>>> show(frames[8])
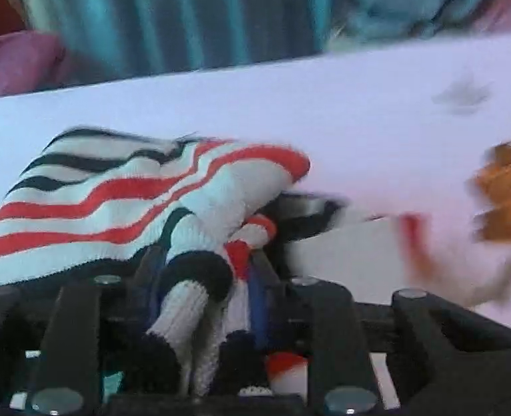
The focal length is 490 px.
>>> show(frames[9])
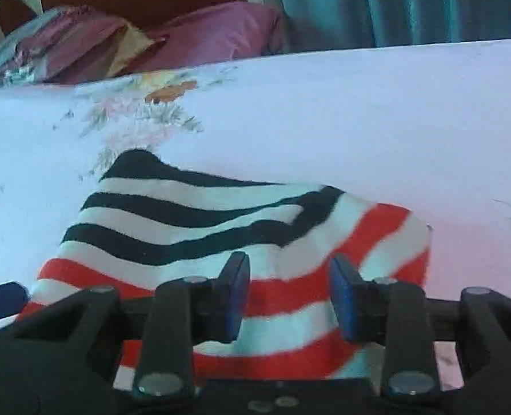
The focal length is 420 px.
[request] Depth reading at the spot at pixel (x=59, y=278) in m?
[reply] 0.240
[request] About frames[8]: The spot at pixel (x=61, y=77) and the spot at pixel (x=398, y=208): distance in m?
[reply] 1.455
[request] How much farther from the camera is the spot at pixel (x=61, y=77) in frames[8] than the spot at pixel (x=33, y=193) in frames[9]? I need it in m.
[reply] 1.104
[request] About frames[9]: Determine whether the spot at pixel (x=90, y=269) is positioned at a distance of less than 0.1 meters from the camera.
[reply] nope
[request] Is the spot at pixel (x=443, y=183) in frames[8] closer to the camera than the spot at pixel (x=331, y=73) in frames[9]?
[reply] yep
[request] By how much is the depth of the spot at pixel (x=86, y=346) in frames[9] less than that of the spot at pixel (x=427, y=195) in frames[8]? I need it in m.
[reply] 0.255
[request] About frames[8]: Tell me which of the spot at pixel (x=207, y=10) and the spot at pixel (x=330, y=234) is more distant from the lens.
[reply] spot at pixel (x=207, y=10)
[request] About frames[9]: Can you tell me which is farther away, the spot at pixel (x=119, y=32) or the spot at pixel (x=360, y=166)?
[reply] spot at pixel (x=119, y=32)
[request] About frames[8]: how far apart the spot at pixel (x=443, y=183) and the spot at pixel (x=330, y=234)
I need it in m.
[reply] 0.105
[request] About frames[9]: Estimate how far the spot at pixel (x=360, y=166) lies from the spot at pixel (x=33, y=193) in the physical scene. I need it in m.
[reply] 0.326
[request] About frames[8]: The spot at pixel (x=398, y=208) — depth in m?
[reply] 0.323
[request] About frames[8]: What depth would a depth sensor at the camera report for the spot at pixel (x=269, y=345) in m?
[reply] 0.097
